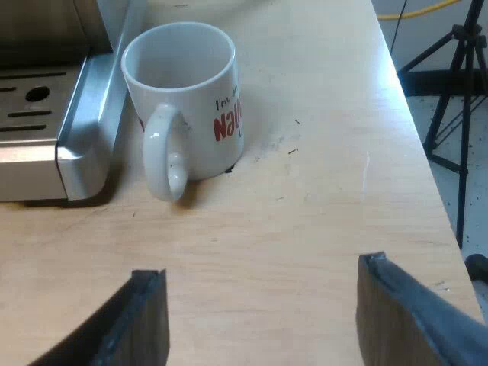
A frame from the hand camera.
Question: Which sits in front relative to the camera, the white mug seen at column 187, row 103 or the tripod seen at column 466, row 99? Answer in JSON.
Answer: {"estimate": "white mug"}

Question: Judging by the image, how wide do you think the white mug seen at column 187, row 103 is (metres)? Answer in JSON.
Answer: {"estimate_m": 0.076}

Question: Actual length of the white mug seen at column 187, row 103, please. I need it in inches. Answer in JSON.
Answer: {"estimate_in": 4.8}

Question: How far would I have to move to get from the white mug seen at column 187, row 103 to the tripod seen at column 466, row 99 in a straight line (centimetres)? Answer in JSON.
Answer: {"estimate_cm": 104.0}

